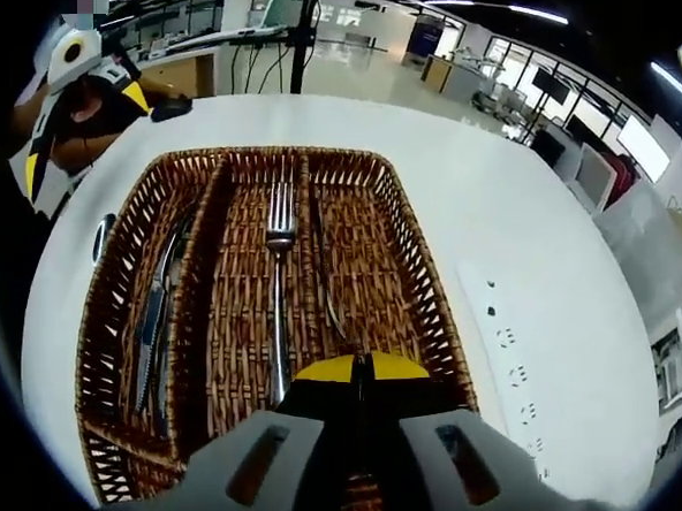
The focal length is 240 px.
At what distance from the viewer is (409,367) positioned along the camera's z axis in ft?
0.312

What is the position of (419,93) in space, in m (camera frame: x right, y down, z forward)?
(1.243, -2.636, 3.176)

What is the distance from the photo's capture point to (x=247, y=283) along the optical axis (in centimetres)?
18.0

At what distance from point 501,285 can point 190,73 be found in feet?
7.184

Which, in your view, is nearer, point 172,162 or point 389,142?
point 172,162

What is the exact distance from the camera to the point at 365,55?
389.8cm

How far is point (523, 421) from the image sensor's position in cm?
13.2

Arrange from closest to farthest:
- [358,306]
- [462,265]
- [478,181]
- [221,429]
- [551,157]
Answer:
1. [221,429]
2. [358,306]
3. [462,265]
4. [478,181]
5. [551,157]

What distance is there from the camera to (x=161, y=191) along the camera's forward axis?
21.2 centimetres

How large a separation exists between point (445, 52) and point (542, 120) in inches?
109.74

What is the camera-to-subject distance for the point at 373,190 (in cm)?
26.0

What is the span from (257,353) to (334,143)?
0.295 m

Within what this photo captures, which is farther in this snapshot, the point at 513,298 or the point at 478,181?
the point at 478,181

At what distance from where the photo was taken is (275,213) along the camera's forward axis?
22.2cm

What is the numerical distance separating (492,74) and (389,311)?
5.831 meters

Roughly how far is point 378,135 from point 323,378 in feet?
1.239

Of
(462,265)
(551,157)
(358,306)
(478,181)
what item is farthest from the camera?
(551,157)

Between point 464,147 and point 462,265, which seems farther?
point 464,147

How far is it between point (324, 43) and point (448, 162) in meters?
5.436

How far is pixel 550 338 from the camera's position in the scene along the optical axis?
18.6cm

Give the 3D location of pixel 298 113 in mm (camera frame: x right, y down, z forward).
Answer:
(-81, -256, 384)

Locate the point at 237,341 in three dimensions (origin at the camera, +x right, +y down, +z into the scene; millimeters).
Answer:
(-73, 61, 154)

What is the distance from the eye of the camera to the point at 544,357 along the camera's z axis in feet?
0.566
